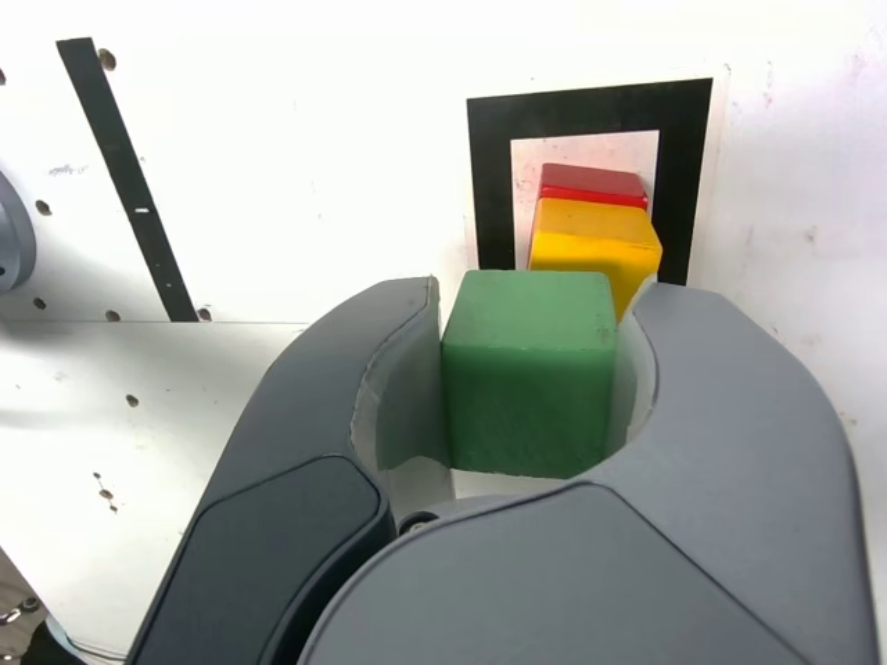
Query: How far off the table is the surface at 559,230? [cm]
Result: 7.7 centimeters
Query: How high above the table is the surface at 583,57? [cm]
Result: 0.0 centimeters
